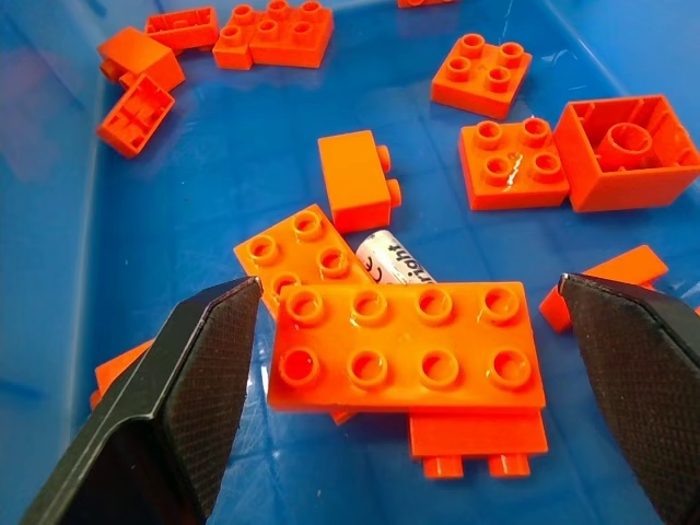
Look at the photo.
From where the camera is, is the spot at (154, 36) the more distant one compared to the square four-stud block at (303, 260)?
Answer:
Yes.
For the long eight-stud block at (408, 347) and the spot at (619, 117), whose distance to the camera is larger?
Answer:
spot at (619, 117)
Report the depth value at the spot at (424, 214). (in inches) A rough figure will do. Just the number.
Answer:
6
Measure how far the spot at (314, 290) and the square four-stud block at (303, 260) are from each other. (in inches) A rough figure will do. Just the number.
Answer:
1
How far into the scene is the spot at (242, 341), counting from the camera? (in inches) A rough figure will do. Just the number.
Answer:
3
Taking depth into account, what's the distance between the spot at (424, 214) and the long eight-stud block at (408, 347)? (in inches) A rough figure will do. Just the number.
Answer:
3
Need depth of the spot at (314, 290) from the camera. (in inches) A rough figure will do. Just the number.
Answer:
4
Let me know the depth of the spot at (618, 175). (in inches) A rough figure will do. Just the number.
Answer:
5
